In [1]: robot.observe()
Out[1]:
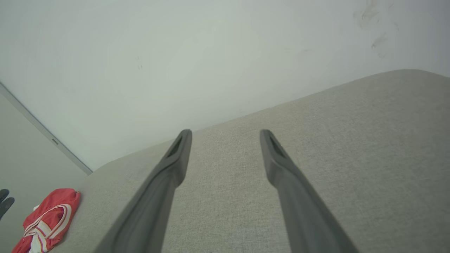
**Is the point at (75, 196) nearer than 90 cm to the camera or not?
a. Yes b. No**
a. Yes

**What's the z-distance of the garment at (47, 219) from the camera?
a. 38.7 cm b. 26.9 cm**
a. 38.7 cm

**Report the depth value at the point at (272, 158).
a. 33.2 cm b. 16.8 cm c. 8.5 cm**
c. 8.5 cm

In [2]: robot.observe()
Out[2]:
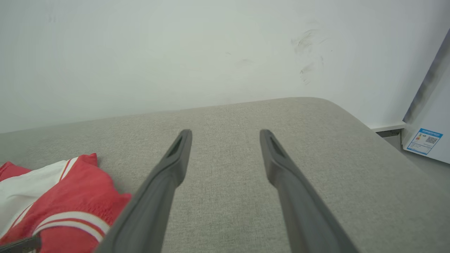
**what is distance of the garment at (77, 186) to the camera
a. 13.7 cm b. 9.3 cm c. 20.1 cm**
c. 20.1 cm

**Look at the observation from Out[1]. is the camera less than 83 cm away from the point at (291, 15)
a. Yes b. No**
a. Yes

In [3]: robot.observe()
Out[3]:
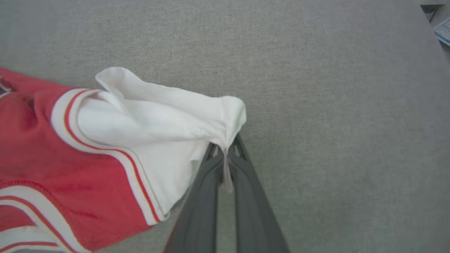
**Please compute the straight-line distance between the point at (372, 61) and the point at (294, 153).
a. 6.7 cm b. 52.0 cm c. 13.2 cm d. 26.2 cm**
c. 13.2 cm

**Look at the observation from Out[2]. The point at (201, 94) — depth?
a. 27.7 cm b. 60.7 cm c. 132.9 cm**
b. 60.7 cm

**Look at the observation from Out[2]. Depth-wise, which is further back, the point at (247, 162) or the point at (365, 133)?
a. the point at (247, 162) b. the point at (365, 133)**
b. the point at (365, 133)

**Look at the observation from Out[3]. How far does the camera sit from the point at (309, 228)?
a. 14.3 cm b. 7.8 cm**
a. 14.3 cm

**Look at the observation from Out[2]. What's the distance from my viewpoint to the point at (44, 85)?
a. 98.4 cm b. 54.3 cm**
b. 54.3 cm

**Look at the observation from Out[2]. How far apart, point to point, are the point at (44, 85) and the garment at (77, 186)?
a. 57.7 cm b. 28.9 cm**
a. 57.7 cm

